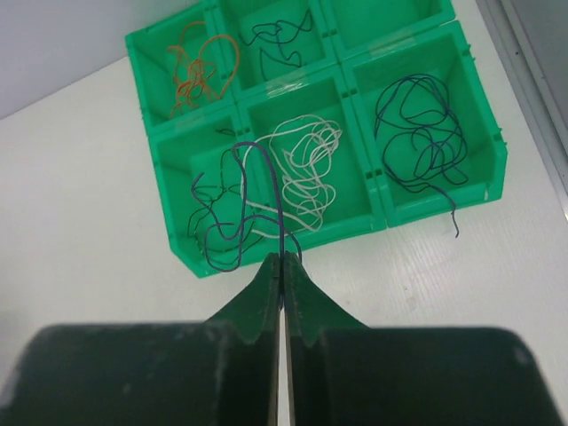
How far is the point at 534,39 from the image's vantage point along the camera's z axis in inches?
16.00

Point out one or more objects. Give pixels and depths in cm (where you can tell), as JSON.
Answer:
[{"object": "purple cable", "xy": [274, 183]}, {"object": "green tray", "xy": [496, 160], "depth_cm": 32.7}]

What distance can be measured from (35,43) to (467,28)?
1.804ft

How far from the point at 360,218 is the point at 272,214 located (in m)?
0.10

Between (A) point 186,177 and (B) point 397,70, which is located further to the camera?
(A) point 186,177

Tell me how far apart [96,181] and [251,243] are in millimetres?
271

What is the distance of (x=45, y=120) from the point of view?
55.3cm

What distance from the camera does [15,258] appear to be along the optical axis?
0.56m

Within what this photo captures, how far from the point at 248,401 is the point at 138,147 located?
1.711 ft

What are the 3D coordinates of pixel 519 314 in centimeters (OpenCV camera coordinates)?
(25.6, 10.6, 37.4)

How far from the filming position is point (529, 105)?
40.1cm

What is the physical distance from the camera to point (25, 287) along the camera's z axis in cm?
54.9

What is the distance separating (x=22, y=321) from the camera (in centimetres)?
54.6

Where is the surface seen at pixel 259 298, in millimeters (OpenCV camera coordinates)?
(-7, 22, 93)

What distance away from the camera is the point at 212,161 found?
1.542 ft

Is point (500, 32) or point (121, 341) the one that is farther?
point (500, 32)

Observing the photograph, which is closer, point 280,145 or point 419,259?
point 419,259

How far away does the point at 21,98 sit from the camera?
550mm
